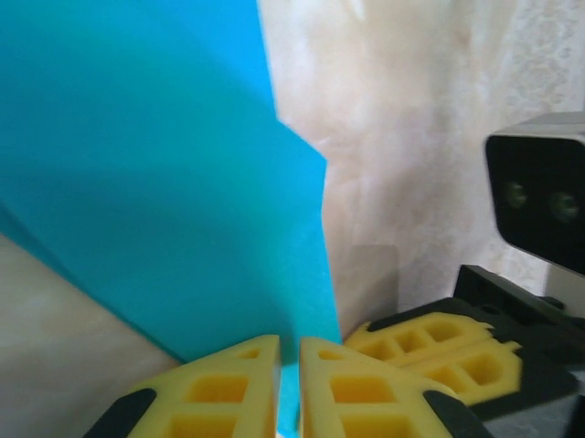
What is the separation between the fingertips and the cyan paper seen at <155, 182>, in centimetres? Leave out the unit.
5.5
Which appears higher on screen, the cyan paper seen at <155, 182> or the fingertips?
the cyan paper seen at <155, 182>
